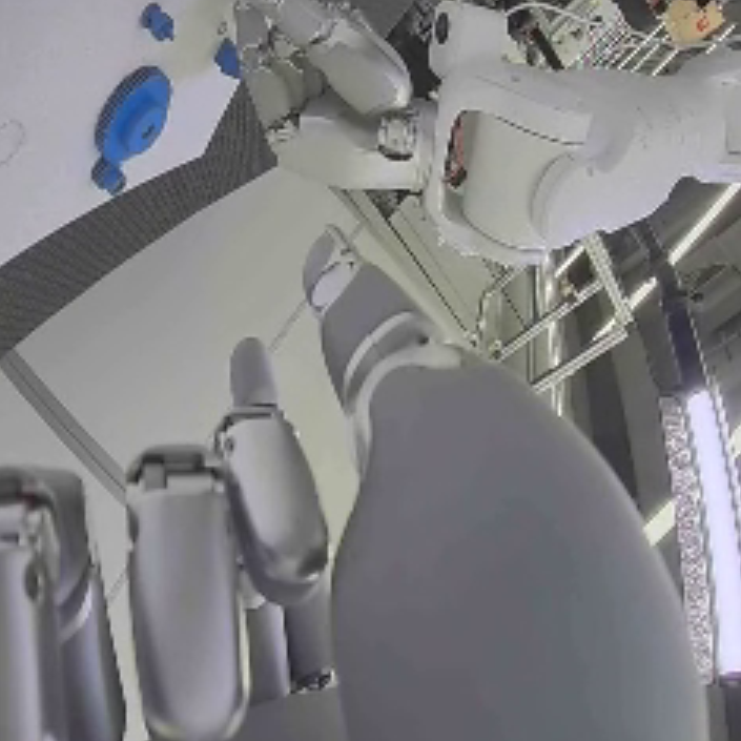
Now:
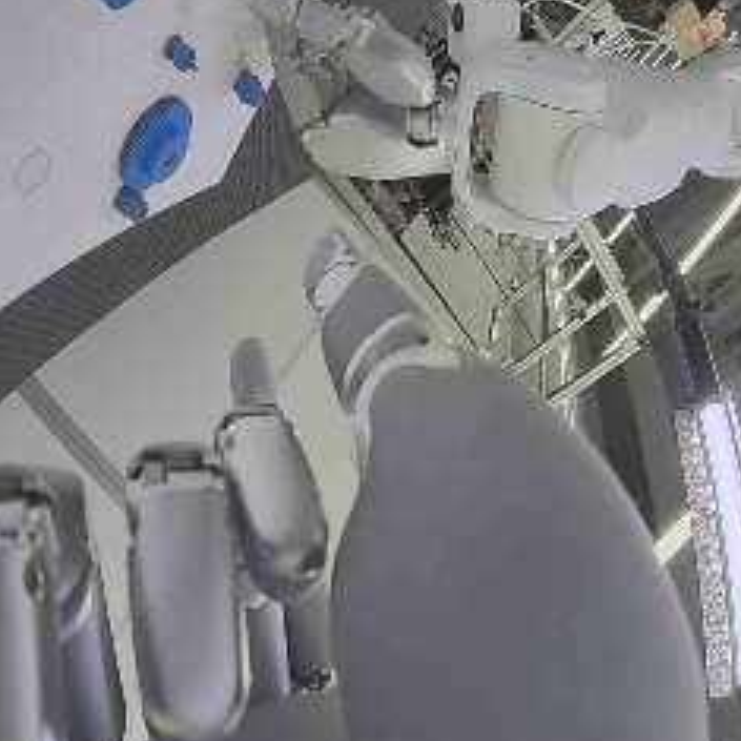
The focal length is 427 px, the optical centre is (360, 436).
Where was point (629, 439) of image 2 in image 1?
[616, 426]
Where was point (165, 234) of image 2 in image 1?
[146, 209]
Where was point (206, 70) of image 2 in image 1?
[185, 40]
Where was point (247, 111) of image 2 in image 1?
[230, 83]
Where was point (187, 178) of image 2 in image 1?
[166, 150]
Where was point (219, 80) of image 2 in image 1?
[199, 50]
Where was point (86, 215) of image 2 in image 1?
[62, 189]
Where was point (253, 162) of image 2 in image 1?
[234, 139]
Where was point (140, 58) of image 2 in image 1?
[116, 27]
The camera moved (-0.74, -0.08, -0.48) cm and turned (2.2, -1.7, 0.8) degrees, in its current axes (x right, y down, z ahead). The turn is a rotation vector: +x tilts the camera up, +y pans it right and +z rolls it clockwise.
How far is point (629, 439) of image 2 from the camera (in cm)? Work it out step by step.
Same point in image 1: (616, 426)
Lens distortion: too large to triangulate
Estimated depth ≈ 268.7 cm
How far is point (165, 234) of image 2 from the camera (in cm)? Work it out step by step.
Same point in image 1: (146, 209)
Lens distortion: too large to triangulate
Estimated depth ≈ 40.5 cm
